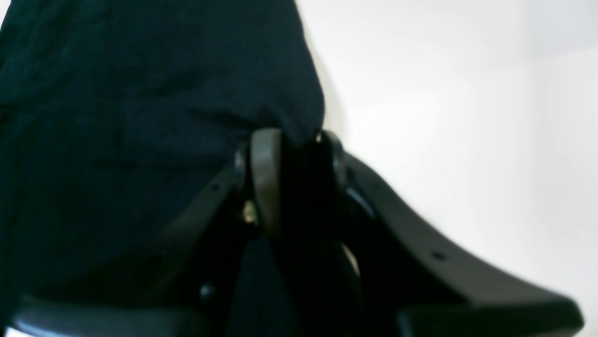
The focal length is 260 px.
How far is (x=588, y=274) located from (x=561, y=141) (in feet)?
0.19

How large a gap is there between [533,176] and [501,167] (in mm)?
15

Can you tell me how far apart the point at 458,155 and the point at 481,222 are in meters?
0.03

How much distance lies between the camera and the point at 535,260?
0.11 metres

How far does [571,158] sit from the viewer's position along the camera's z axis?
4.38 inches

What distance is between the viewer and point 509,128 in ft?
0.37

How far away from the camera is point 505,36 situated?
11.5 centimetres

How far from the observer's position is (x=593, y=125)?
0.11 m

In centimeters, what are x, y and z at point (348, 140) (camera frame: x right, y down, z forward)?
(2.2, -1.3, 11.8)

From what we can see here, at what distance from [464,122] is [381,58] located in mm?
48

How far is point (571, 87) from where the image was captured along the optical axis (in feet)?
0.37

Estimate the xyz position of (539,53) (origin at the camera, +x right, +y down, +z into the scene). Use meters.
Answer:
(0.108, -0.052, 0.114)

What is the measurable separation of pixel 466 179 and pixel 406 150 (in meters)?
0.03

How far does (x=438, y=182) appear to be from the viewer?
115mm

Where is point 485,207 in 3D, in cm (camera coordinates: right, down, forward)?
(8.2, 1.7, 11.3)

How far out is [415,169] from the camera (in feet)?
0.38

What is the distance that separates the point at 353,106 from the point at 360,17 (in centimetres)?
4.2

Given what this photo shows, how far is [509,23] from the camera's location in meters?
0.12
